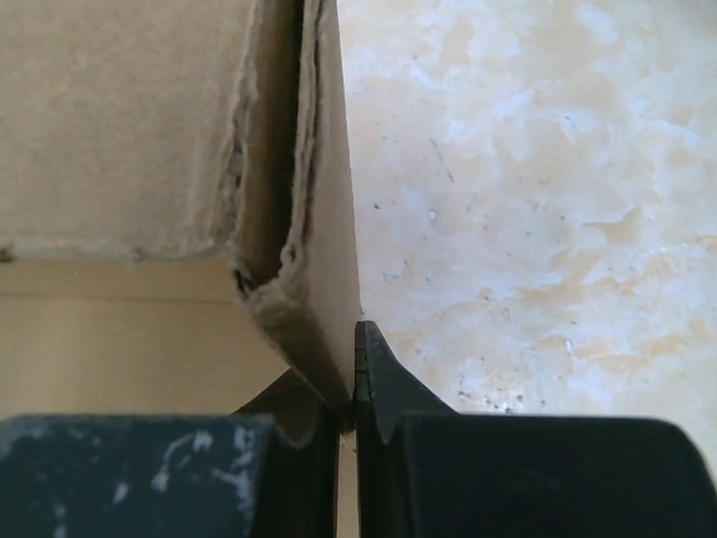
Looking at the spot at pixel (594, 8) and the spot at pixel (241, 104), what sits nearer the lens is the spot at pixel (241, 104).
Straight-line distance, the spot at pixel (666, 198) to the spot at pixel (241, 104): 22.8 centimetres.
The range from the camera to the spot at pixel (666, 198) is 22.7 centimetres.
